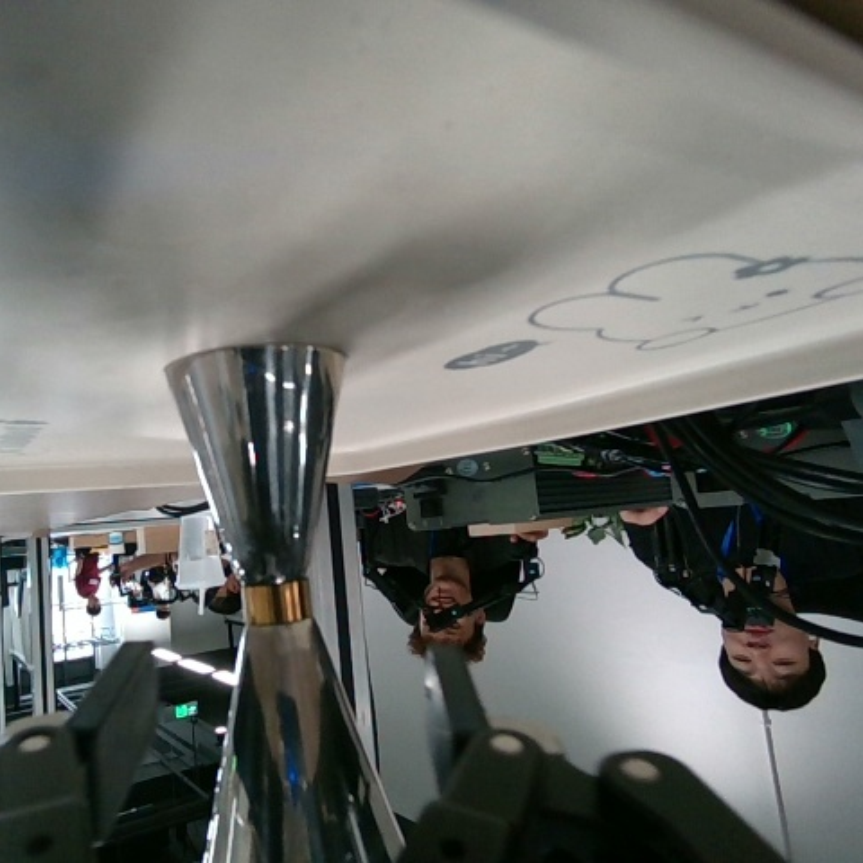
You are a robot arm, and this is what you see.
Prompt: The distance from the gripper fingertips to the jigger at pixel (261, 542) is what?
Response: The jigger at pixel (261, 542) is 4.3 cm away.

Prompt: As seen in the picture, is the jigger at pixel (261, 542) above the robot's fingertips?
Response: Yes.

